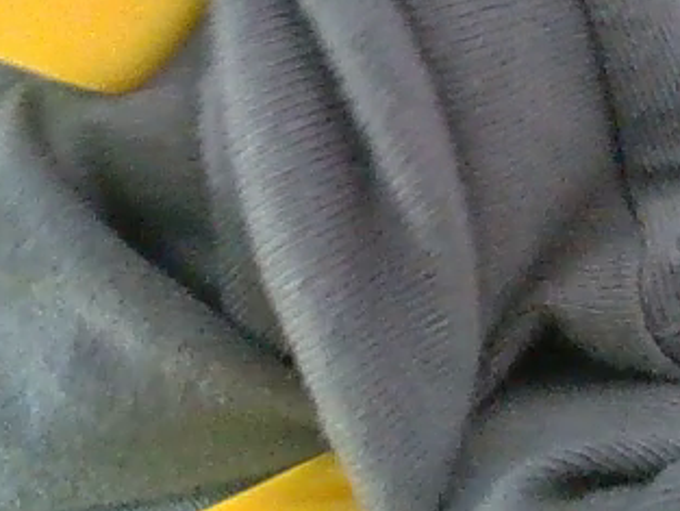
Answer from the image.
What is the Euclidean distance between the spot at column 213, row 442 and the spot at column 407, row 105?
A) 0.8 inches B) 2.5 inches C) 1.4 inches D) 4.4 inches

C) 1.4 inches

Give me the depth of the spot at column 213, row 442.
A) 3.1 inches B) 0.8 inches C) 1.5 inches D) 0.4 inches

A) 3.1 inches

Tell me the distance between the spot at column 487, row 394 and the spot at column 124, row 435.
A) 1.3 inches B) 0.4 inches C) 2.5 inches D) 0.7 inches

A) 1.3 inches

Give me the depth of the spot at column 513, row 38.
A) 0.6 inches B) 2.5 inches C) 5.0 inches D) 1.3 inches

B) 2.5 inches

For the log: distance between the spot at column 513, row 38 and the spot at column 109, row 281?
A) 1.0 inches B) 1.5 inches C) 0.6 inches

B) 1.5 inches

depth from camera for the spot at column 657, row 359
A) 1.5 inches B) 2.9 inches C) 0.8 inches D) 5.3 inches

B) 2.9 inches

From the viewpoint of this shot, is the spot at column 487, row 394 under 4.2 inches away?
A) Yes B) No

A) Yes

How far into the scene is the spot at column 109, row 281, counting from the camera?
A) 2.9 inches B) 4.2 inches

A) 2.9 inches

